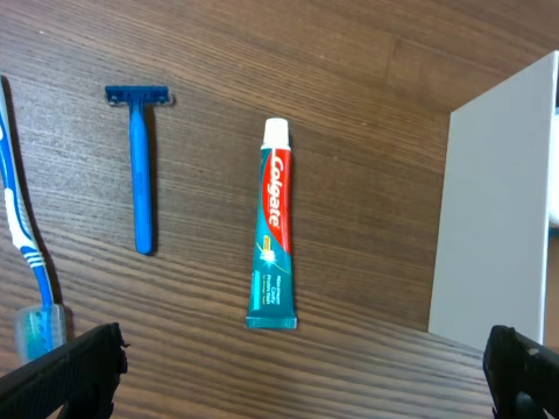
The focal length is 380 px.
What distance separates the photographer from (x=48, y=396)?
72 millimetres

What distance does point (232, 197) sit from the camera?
272 millimetres

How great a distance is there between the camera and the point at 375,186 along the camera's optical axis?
291 mm

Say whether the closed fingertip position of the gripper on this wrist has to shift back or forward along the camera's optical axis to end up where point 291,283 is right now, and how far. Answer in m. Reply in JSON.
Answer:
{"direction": "forward", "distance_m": 0.165}

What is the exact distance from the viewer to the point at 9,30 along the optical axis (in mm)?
261

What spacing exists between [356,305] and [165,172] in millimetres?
167

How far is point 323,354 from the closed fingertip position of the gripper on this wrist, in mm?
189

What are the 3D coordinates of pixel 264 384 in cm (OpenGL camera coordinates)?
(-1.0, -12.0, -26.0)

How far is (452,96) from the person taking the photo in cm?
31.4

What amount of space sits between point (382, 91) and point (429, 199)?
96mm

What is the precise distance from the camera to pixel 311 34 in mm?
298

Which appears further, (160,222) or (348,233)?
(348,233)

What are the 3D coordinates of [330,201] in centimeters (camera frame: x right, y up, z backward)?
(3.8, 0.6, -28.3)

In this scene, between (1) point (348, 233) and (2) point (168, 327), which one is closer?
(2) point (168, 327)

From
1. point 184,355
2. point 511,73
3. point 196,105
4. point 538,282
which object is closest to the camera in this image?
point 538,282

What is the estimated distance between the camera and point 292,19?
297 millimetres

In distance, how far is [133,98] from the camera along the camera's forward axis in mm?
258

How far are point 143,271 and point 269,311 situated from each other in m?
0.087

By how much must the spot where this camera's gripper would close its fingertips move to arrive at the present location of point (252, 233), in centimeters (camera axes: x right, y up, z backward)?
(-2.5, 1.7, -17.6)

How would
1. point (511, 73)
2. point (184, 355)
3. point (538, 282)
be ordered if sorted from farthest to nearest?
point (511, 73) → point (184, 355) → point (538, 282)

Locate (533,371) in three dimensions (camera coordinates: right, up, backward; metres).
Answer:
(0.051, -0.033, -0.072)

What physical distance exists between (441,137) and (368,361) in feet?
0.619

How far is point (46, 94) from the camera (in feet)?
0.852

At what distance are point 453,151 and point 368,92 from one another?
84mm

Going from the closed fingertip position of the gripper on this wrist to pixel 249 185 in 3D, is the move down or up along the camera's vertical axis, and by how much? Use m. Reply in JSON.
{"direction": "up", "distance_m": 0.051}
